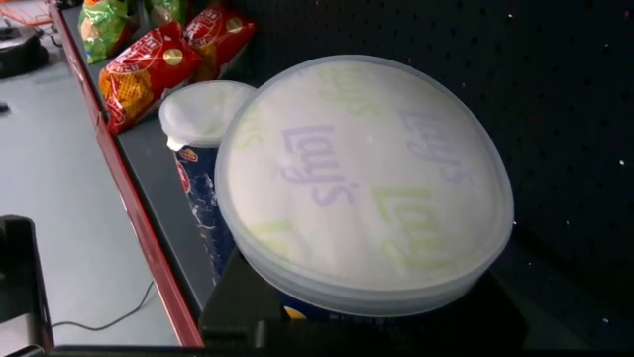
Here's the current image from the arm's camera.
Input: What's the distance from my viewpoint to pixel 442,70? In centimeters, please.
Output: ~34.9 cm
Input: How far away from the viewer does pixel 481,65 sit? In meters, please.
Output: ~0.313 m
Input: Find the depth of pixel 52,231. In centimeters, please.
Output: ~155.7 cm
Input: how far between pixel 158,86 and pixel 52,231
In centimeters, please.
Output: ~147.3 cm
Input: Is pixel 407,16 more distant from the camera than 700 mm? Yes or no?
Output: no
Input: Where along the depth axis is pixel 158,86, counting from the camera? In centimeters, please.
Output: ~55.4 cm
